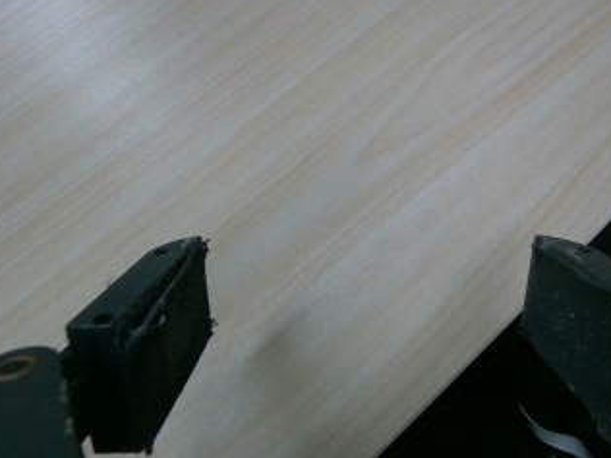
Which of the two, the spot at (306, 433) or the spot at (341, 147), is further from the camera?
The spot at (341, 147).
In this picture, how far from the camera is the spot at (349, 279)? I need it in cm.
About 11.8cm.
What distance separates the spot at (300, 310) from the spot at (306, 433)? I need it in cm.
About 3.1cm.
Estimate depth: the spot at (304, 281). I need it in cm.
About 12.1cm.
